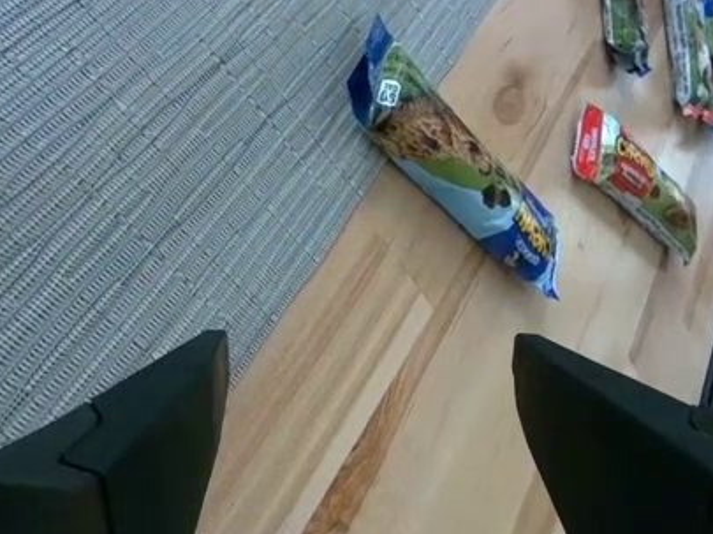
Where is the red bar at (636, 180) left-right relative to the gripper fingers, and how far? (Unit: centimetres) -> Looks like 14.9 centimetres to the right.
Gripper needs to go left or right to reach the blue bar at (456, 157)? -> Right!
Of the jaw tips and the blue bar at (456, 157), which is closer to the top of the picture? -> The blue bar at (456, 157) is nearer the top of the picture than the jaw tips.
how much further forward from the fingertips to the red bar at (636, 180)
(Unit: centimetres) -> Approximately 19.5 centimetres.
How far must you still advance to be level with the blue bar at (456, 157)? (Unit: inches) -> Around 4.1 inches to go.
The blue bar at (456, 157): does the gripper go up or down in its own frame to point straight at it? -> You'd move up.
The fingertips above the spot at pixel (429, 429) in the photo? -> Yes.
